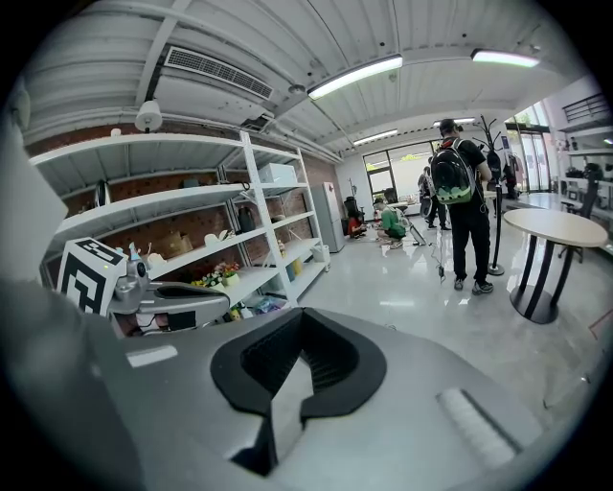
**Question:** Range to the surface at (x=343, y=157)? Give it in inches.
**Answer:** The camera is 187.3in from the surface at (x=343, y=157).

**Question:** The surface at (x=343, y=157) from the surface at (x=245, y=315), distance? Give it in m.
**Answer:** Best guess: 5.524m.

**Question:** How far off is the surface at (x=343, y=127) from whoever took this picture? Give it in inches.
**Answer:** About 111.7in from the camera.

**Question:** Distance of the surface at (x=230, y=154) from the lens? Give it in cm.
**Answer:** Roughly 121.9cm from the viewpoint.

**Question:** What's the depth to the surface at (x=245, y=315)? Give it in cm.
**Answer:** Depth: 116.8cm.

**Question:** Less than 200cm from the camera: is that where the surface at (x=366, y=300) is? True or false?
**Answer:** true

